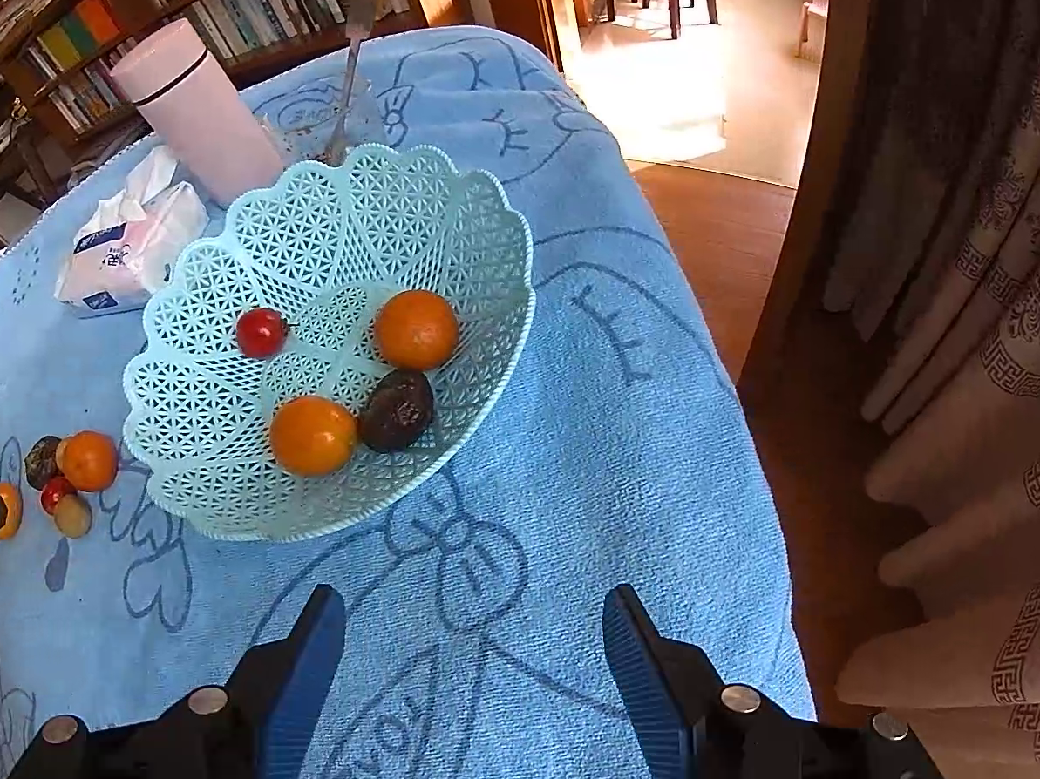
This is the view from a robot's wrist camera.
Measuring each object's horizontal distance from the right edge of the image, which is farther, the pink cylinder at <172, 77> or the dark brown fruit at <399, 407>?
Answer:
the pink cylinder
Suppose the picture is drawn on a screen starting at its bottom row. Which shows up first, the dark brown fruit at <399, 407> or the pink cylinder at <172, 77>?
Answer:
the dark brown fruit
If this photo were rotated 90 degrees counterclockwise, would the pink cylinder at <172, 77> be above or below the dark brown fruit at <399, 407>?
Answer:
below
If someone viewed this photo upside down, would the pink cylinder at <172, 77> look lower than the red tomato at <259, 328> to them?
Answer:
yes
